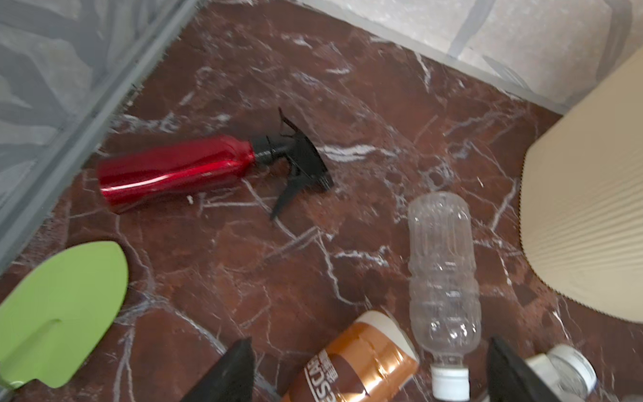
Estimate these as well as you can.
Is point (229,391) more in the foreground than point (121,161)? (Y/N) -> Y
Distance of point (254,311) from the lens in centimeters? -> 30.5 cm.
Estimate the depth separation of point (426,66) relative to point (318,241). (Unit: centimeters) -> Point (426,66) is 9.3 cm farther back.
